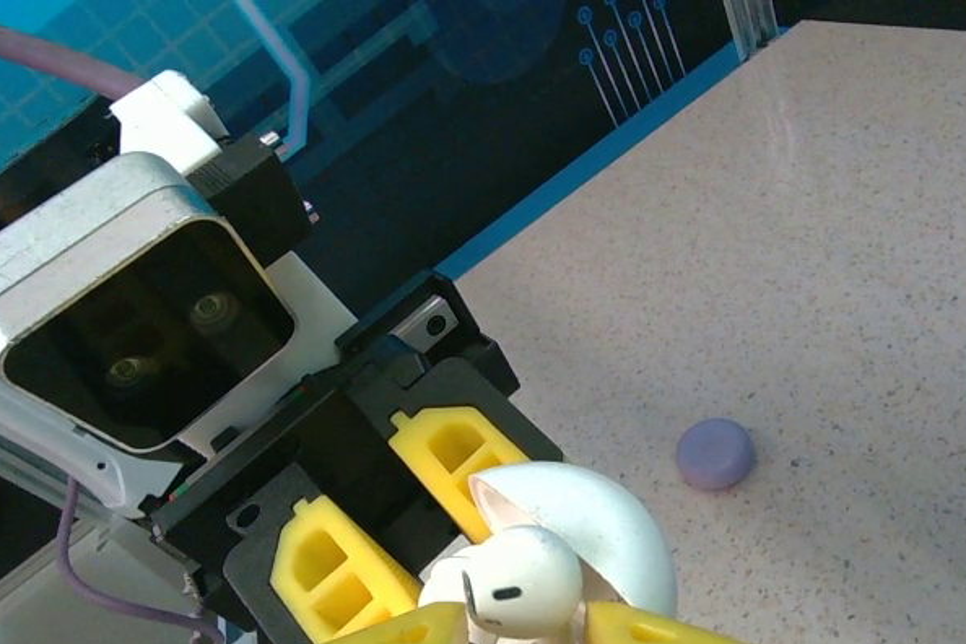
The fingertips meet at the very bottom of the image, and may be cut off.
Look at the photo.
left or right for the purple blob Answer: right
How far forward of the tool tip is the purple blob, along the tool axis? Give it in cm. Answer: 28.2
